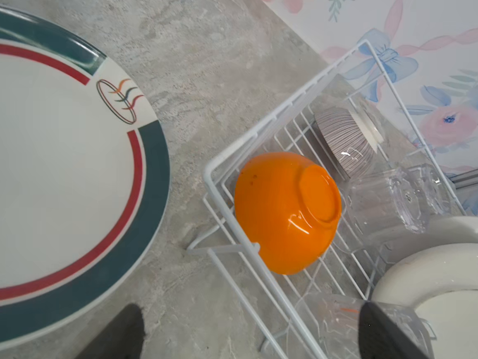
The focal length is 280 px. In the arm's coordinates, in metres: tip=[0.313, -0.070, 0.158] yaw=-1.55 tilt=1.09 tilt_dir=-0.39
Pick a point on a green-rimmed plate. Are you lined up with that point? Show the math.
Green-rimmed plate: at (16, 157)
Spot straight below the gripper: (123, 319)
Error right in the picture: about -0.088 m
Error up in the picture: about 0.092 m
Picture right, in the arm's axes = (cos(yaw), sin(yaw)) = (cos(-1.55), sin(-1.55)) = (0.021, -1.000)
Picture up, in the arm's axes = (-sin(yaw), cos(yaw)) = (1.000, 0.021)
Move = error right * picture right + error up * picture up = -0.088 * (0.021, -1.000) + 0.092 * (1.000, 0.021) = (0.090, 0.090) m
New position = tip + move = (0.313, -0.070) + (0.090, 0.090) = (0.403, 0.020) m
Length of the move = sqrt(0.090^2 + 0.090^2) = 0.127 m
Lined up (within 0.02 m)? 0.127 >= 0.02, so no
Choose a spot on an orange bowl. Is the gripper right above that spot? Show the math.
Orange bowl: at (286, 197)
Spot straight below the gripper: (123, 319)
Error right in the picture: about 0.097 m
Error up in the picture: about 0.084 m
Picture right, in the arm's axes = (cos(yaw), sin(yaw)) = (cos(-1.55), sin(-1.55)) = (0.021, -1.000)
Picture up, in the arm's axes = (-sin(yaw), cos(yaw)) = (1.000, 0.021)
Move = error right * picture right + error up * picture up = 0.097 * (0.021, -1.000) + 0.084 * (1.000, 0.021) = (0.086, -0.095) m
New position = tip + move = (0.313, -0.070) + (0.086, -0.095) = (0.399, -0.165) m
Length of the move = sqrt(0.086^2 + (-0.095)^2) = 0.128 m
Lined up (within 0.02 m)? 0.128 >= 0.02, so no
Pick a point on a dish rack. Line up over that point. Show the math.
Dish rack: at (347, 271)
Spot straight below the gripper: (123, 319)
Error right in the picture: about 0.266 m
Error up in the picture: about 0.046 m
Picture right, in the arm's axes = (cos(yaw), sin(yaw)) = (cos(-1.55), sin(-1.55)) = (0.021, -1.000)
Picture up, in the arm's axes = (-sin(yaw), cos(yaw)) = (1.000, 0.021)
Move = error right * picture right + error up * picture up = 0.266 * (0.021, -1.000) + 0.046 * (1.000, 0.021) = (0.052, -0.265) m
New position = tip + move = (0.313, -0.070) + (0.052, -0.265) = (0.365, -0.335) m
Length of the move = sqrt(0.052^2 + (-0.265)^2) = 0.270 m
Lined up before moving (within 0.02 m)? 0.270 >= 0.02, so no
